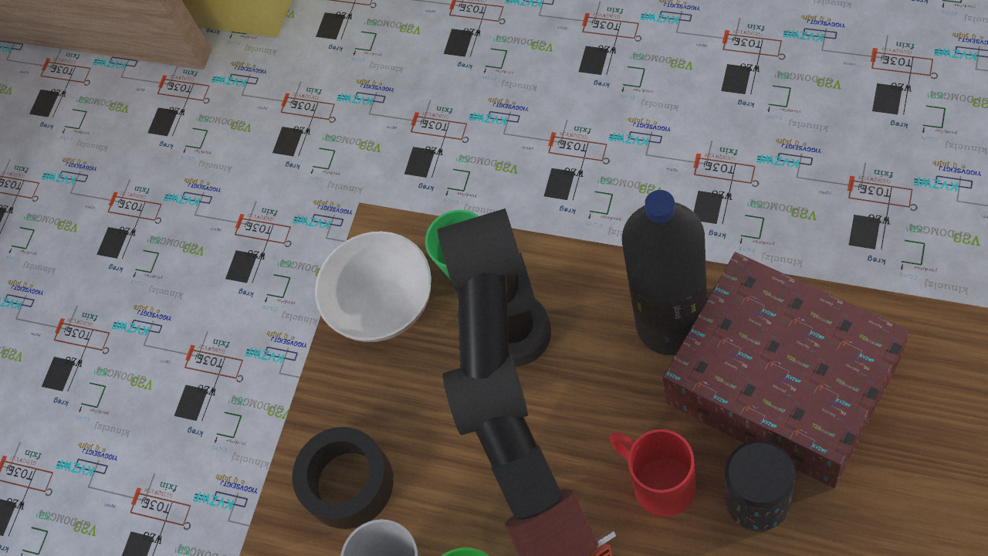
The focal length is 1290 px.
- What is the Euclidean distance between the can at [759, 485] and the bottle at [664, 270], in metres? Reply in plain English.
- That's roughly 0.25 meters.
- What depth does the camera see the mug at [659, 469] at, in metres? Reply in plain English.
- The depth is 1.51 meters.
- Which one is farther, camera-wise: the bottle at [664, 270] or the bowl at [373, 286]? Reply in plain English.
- That's the bowl.
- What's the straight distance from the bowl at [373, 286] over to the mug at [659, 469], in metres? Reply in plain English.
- Straight line: 0.44 meters.
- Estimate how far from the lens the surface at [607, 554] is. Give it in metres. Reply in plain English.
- Somewhere near 1.35 meters.
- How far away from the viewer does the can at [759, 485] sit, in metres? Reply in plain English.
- That's 1.37 meters.
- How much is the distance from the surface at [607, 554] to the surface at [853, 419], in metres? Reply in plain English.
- 0.31 meters or so.
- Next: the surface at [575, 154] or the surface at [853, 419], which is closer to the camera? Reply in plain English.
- the surface at [853, 419]
